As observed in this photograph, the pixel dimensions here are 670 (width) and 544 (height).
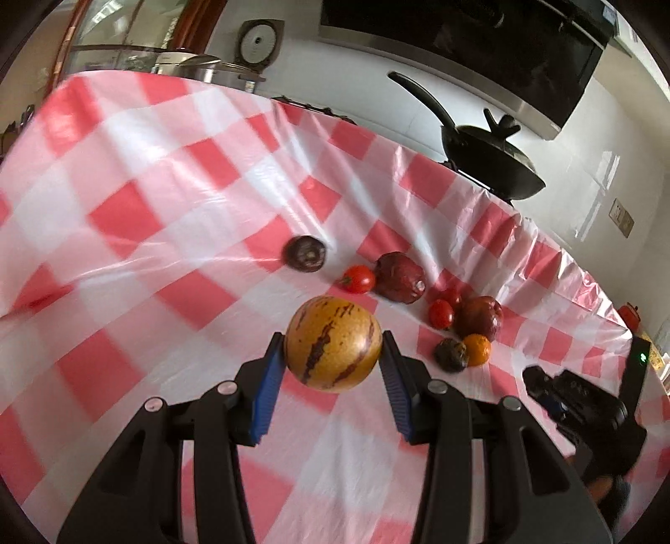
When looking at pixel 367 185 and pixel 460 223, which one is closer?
pixel 460 223

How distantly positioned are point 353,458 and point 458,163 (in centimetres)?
59.3

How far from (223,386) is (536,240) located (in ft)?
1.188

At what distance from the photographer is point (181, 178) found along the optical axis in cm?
17.7

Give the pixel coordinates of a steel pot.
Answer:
(200, 69)

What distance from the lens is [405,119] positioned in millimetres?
759

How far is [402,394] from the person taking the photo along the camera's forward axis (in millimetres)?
77

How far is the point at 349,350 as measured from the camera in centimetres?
9.6

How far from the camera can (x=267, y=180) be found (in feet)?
0.876

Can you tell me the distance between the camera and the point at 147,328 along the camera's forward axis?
152mm

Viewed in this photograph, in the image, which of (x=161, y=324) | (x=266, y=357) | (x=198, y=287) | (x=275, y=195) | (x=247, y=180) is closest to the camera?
(x=266, y=357)

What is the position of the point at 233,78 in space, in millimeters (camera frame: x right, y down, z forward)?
(-366, -718, 683)

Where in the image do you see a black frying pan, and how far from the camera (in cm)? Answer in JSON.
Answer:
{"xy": [490, 157], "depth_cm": 41.7}

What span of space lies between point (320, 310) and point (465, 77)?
89.5 centimetres

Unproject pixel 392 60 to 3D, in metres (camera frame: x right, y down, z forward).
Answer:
(0.205, -0.762, 0.663)

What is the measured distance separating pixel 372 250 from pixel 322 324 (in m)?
0.255

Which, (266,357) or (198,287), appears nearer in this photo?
(266,357)

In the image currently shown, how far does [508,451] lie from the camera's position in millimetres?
42

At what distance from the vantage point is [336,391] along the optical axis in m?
0.106

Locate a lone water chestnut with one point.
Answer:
(305,253)
